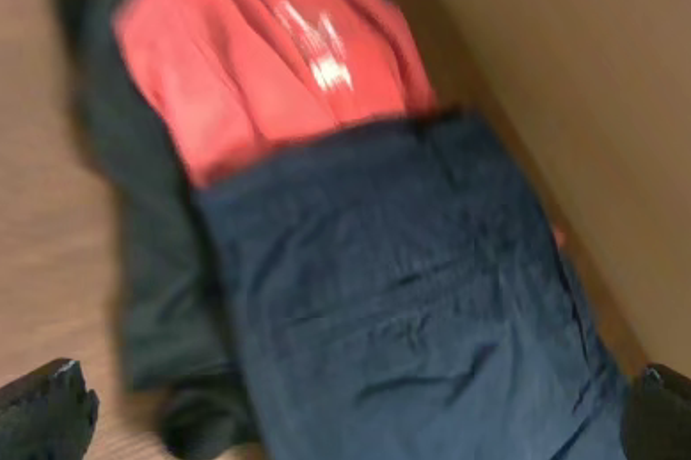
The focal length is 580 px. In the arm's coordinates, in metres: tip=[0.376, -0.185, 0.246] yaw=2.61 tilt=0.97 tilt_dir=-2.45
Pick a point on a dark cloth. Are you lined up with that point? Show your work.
Dark cloth: pixel (437, 384)
Spot straight below the gripper: (143, 439)
Error right in the picture ≈ 0.149 m
Error up in the picture ≈ 0.030 m
Picture right, in the arm's axes = (cos(yaw), sin(yaw)) = (cos(2.61), sin(2.61)) = (-0.862, 0.507)
Picture up, in the arm's axes = (-sin(yaw), cos(yaw)) = (-0.507, -0.862)
Move = error right × picture right + error up × picture up = 0.149 × (-0.862, 0.507) + 0.030 × (-0.507, -0.862) = (-0.144, 0.050) m
New position = tip + move = (0.376, -0.185) + (-0.144, 0.050) = (0.232, -0.135) m
Length of the move = √((-0.144)² + 0.050²) = 0.152 m
Lined up (within 0.02 m)? 0.152 ≥ 0.02, so no
